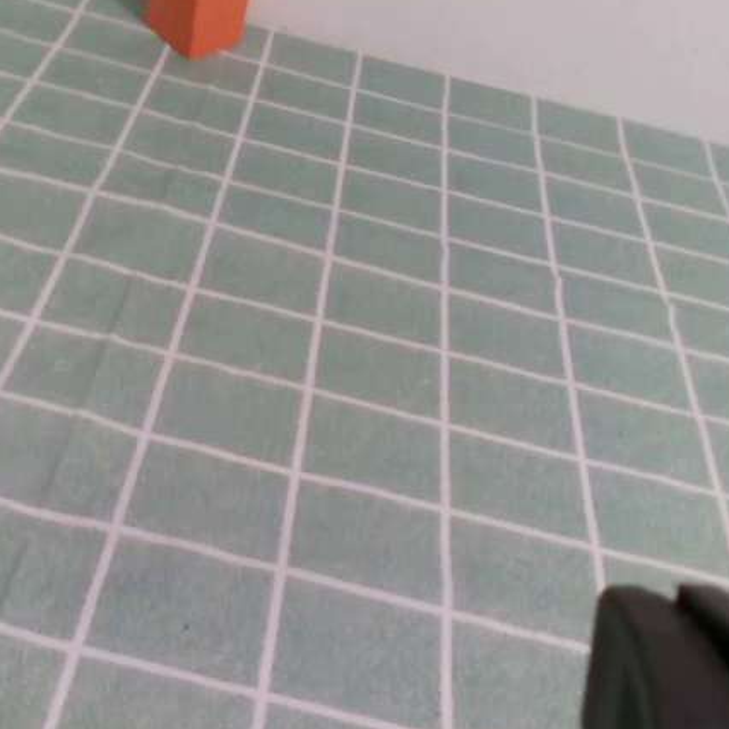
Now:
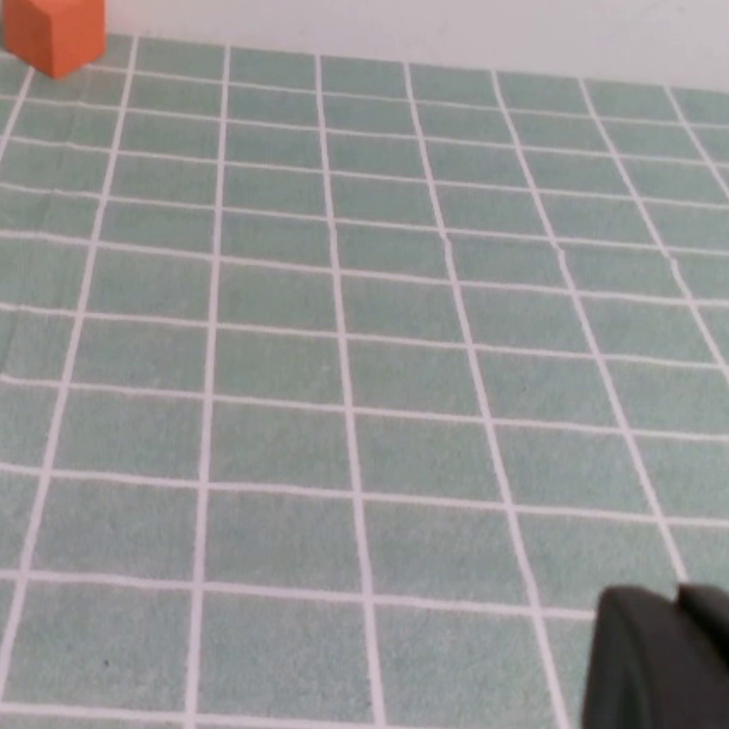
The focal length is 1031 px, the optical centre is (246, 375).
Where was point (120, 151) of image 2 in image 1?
[245, 139]
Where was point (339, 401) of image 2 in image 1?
[436, 415]
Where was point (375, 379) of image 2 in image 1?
[473, 400]
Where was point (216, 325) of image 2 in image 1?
[322, 322]
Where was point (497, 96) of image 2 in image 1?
[620, 144]
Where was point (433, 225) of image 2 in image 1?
[546, 259]
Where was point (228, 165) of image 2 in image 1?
[349, 168]
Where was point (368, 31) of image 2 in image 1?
[502, 61]
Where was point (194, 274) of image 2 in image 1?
[306, 268]
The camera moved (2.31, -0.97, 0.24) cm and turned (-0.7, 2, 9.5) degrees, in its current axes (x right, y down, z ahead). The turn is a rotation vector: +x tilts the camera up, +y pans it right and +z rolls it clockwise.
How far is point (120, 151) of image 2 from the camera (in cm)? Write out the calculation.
Same point in image 1: (245, 139)
Lens distortion: small
Without the rotation = (245, 139) rotated by (0.7, -2, -9.5) degrees = (169, 132)
Parallax in x = 169 - 120 = 49 px
Pixels from centre = 169 - 246 = -77 px
Depth = (focal length * move right - pixels from centre * move ahead) / parallax = (1031 * 2.31 - (-77) * 0.24) / 49 = (2381.61 - (-18.48)) / 49 = 2400.09 / 49 = 49.0 cm
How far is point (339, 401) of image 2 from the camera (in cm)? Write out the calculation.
Same point in image 1: (436, 415)
Lens distortion: small
Without the rotation = (436, 415) rotated by (0.7, -2, -9.5) degrees = (402, 374)
Parallax in x = 402 - 339 = 63 px
Pixels from centre = 402 - 246 = 156 px
Depth = (focal length * move right - pixels from centre * move ahead) / parallax = (1031 * 2.31 - 156 * 0.24) / 63 = (2381.61 - 37.44) / 63 = 2344.17 / 63 = 37.2 cm
